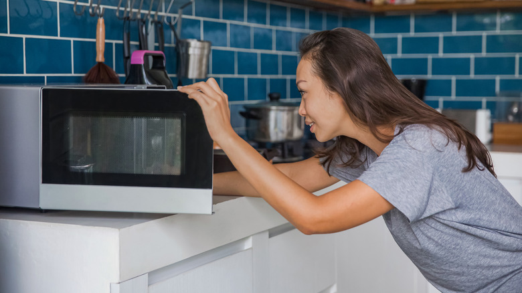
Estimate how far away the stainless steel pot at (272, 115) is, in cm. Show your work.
Edge pixels: (243, 117), (303, 117)
Physical size parallel to the image plane: about 22.4 cm
Size in pixels = 303 - 243 = 60 px
Focal length: about 590 px
Distance from the camera = focal length * physical size / size in pixels = 590 * 22.4 / 60 = 220.3 cm
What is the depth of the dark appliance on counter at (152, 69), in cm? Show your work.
Edge pixels: (124, 82), (172, 82)
Physical size parallel to the image plane: about 13.1 cm
Size in pixels = 172 - 124 = 48 px
Distance from the camera = focal length * physical size / size in pixels = 590 * 13.1 / 48 = 161.0 cm
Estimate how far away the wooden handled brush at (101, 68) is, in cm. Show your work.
Edge pixels: (102, 17), (101, 83)
Physical size parallel to the image plane: about 18.3 cm
Size in pixels = sqrt((102 - 101)^2 + (83 - 17)^2) = 66 px
Distance from the camera = focal length * physical size / size in pixels = 590 * 18.3 / 66 = 163.6 cm
